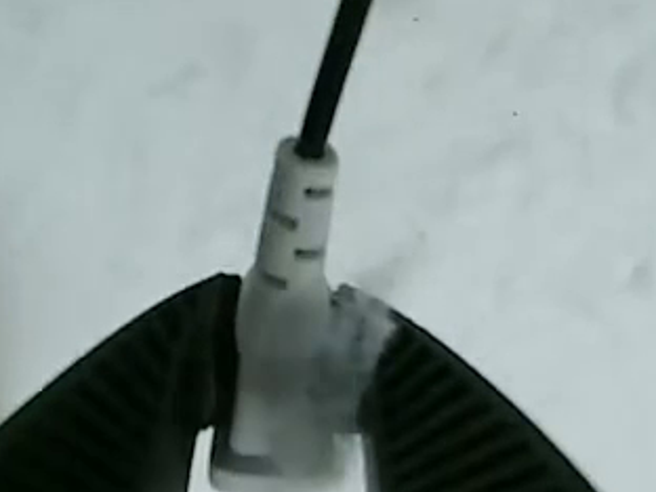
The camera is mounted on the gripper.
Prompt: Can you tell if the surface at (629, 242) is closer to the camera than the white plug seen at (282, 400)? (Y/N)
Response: N

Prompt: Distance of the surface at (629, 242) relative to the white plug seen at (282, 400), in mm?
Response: roughly 174 mm

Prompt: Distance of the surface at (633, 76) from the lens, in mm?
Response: Approximately 254 mm.

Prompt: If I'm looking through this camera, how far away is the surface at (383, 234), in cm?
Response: I'd estimate 25.1 cm.

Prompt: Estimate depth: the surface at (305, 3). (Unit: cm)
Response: Its depth is about 22.9 cm.

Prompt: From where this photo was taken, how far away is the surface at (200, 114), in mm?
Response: That's 232 mm.

